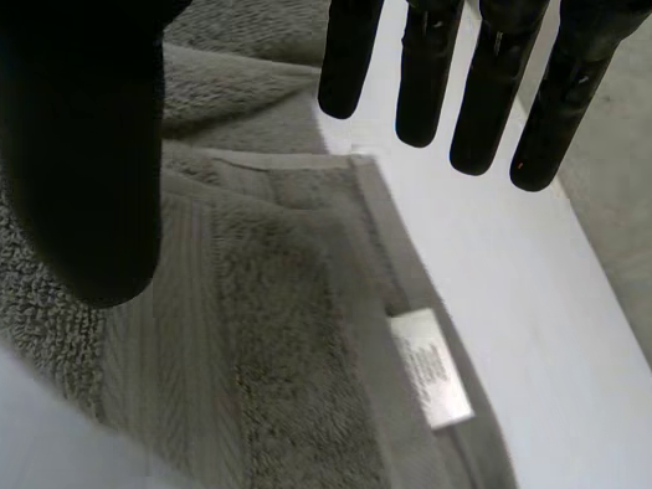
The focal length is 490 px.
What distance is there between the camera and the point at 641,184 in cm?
57.0

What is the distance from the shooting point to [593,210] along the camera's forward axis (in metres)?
0.608

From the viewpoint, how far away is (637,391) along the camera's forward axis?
1.534 ft

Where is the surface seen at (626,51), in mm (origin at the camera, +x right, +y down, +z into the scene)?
(393, -253, 623)

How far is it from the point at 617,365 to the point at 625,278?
134 mm

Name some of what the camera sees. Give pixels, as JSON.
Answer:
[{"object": "small white label", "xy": [432, 382]}]

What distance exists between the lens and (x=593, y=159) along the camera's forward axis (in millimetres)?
625

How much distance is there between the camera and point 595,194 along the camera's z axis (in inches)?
24.03

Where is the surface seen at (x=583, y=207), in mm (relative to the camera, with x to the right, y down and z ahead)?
(334, -48, 620)

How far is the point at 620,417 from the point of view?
0.429 meters

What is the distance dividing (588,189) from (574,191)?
18mm

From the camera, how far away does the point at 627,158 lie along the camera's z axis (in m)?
0.589

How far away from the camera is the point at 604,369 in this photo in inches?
17.78
